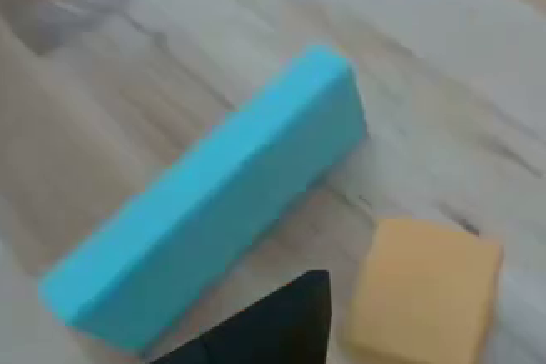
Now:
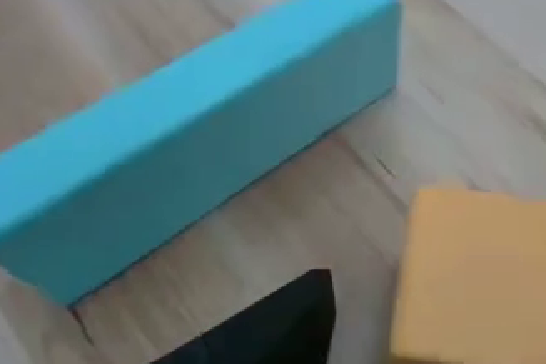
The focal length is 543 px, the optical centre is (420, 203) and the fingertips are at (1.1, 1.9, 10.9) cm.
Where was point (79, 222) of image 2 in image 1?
[136, 293]
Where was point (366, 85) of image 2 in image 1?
[339, 140]
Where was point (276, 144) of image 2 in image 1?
[272, 203]
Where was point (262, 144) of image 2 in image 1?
[263, 206]
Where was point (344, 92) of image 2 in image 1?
[318, 152]
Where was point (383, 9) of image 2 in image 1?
[333, 83]
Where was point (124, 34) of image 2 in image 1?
[146, 126]
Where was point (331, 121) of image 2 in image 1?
[314, 174]
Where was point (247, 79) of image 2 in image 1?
[235, 164]
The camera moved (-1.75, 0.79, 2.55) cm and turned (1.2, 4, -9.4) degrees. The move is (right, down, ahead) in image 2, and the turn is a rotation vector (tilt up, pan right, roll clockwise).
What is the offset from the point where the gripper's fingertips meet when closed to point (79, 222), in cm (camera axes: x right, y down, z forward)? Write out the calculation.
Match in image 1: (136, 293)
Lens distortion: small
Corrected for the turn = (136, 293) rotated by (-1.2, -4, 9.4) degrees = (72, 256)
Shift in y = 256 - 222 = 34 px
Pixels from centre = 256 - 203 = 53 px
Depth = (focal length * move down - pixels from centre * move ahead) / shift = (543 * 0.79 - 53 * 2.55) / 34 = (428.97 - 135.15) / 34 = 293.82 / 34 = 8.6 cm
Right of the camera = (x - centre x) * depth / focal length = (79 - 420) * 8.6 / 543 = -5.4 cm
Down from the camera = (y - centre y) * depth / focal length = (222 - 203) * 8.6 / 543 = 0.3 cm
From the fingertips = (right, down, depth) - fingertips = (-5.4, 0.3, 8.6) - (1.1, 1.9, 10.9) = (-6.5, -1.6, -2.3) cm
Between the fingers? no
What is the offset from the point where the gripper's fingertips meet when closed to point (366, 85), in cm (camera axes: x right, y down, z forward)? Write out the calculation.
Match in image 1: (339, 140)
Lens distortion: small
Corrected for the turn = (339, 140) rotated by (-1.2, -4, 9.4) degrees = (311, 135)
Shift in x = 311 - 366 = -55 px
Pixels from centre = 311 - 420 = -109 px
Depth = (focal length * move right - pixels from centre * move ahead) / shift = (543 * (-1.75) - (-109) * 2.55) / (-55) = (-950.25 - (-277.95)) / (-55) = -672.3 / (-55) = 12.2 cm
Right of the camera = (x - centre x) * depth / focal length = (366 - 420) * 12.2 / 543 = -1.2 cm
Down from the camera = (y - centre y) * depth / focal length = (85 - 203) * 12.2 / 543 = -2.7 cm
From the fingertips = (right, down, depth) - fingertips = (-1.2, -2.7, 12.2) - (1.1, 1.9, 10.9) = (-2.3, -4.6, 1.3) cm
Between the fingers? no
